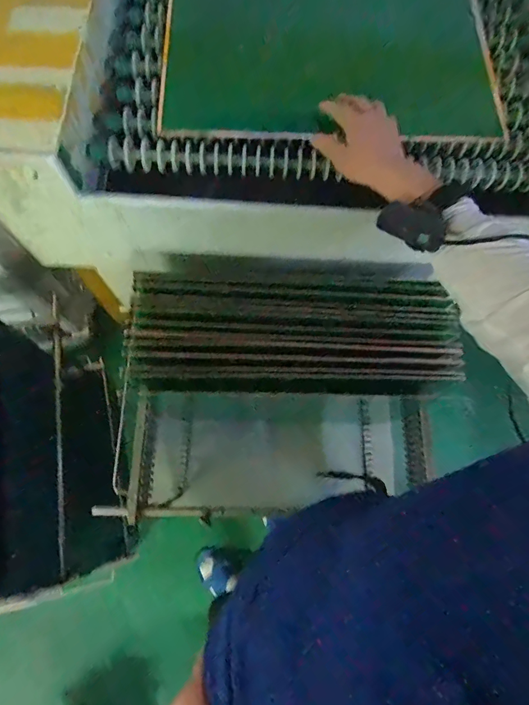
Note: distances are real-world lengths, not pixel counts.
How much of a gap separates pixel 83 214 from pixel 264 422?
0.594 meters

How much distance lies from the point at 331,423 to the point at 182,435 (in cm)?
36.3

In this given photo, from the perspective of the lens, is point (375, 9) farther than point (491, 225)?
Yes

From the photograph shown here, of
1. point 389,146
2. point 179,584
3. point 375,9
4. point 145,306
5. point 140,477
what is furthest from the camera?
point 179,584

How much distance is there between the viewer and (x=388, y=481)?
0.917m

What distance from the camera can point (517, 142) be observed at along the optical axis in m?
0.621

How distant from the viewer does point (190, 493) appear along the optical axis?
0.936m

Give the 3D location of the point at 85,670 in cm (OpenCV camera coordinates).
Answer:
(-56.5, 100.6, 124.5)

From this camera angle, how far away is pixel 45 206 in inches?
21.72

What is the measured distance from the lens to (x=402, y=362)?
598mm

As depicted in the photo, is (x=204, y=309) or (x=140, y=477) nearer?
(x=204, y=309)

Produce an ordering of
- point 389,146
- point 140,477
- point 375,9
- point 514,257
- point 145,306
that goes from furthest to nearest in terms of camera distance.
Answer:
point 375,9, point 140,477, point 145,306, point 389,146, point 514,257

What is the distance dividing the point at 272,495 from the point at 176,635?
78.6 cm

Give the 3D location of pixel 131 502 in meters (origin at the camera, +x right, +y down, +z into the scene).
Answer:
(-0.238, 0.269, 0.706)

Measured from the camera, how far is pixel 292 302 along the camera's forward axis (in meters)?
0.617

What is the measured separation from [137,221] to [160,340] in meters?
0.179

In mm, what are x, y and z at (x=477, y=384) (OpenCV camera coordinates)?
(315, 48, 584)

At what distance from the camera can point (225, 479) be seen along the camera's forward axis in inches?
37.65

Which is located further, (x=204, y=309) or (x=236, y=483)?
(x=236, y=483)

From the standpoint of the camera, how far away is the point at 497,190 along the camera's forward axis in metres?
0.621

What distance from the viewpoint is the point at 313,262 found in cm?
61.7

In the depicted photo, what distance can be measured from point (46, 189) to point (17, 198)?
0.049 meters

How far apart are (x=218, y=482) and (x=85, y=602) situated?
31.68 inches
